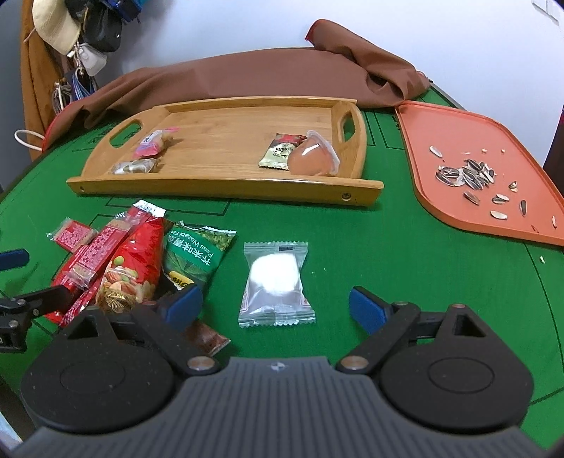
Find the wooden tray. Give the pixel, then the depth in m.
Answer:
[226, 183], 0.232 m

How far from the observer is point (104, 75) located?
0.951 metres

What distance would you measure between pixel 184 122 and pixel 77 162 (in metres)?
0.221

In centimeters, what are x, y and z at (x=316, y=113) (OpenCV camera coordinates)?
(5.8, -17.3, 38.1)

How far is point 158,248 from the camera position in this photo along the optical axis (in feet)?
0.531

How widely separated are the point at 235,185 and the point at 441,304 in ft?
0.644

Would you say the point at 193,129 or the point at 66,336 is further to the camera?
the point at 193,129

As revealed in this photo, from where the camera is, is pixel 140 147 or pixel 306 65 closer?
pixel 140 147

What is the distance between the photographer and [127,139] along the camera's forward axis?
407 millimetres

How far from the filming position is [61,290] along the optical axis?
15.2 cm

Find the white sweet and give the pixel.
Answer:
(276, 282)

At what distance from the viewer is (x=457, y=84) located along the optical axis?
71.8cm

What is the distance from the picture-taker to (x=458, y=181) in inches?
9.69

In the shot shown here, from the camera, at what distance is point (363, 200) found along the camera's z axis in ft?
0.728

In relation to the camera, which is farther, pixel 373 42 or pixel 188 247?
pixel 373 42

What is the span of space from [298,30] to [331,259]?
2.960 ft

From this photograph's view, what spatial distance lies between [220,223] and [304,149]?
0.332 feet

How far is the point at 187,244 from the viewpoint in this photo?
7.08 inches

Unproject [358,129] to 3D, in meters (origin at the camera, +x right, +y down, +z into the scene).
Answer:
(0.087, -0.103, 0.263)
